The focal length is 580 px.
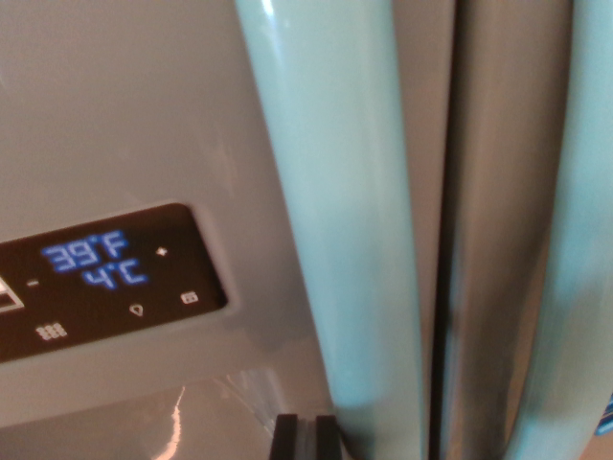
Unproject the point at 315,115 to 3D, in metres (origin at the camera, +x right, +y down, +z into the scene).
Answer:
(0.001, -0.020, 0.095)

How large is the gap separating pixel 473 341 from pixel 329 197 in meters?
0.06

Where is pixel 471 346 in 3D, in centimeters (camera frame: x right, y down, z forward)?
(4.0, 2.7, 14.5)

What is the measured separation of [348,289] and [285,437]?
4.0cm

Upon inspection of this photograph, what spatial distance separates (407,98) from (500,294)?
0.05 metres

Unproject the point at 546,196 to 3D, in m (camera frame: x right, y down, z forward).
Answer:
(0.049, -0.008, 0.123)

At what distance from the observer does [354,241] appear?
0.11m

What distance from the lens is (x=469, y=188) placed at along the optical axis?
0.396ft

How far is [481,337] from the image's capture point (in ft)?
0.47

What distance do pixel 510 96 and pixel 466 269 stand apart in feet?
0.13

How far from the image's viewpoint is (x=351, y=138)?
9.7 centimetres

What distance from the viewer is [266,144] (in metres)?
0.12

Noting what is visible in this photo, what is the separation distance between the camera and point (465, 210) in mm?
124

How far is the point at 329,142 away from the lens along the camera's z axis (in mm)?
97

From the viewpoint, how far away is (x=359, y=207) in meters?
0.10

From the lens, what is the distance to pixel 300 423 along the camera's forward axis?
0.15 m

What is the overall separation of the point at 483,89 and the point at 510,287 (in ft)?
0.16

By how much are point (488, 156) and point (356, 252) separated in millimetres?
34
